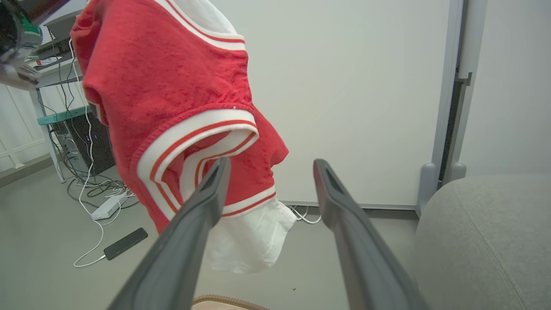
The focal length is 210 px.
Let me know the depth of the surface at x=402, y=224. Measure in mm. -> It's about 754mm away.
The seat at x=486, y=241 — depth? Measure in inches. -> The seat at x=486, y=241 sits about 10.6in away.
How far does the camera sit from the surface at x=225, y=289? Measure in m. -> I'd estimate 0.630m.
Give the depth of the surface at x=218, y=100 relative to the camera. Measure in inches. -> Its depth is about 6.2in.
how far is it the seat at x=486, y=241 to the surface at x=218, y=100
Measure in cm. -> Roughly 38.6cm.
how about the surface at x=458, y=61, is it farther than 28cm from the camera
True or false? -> true
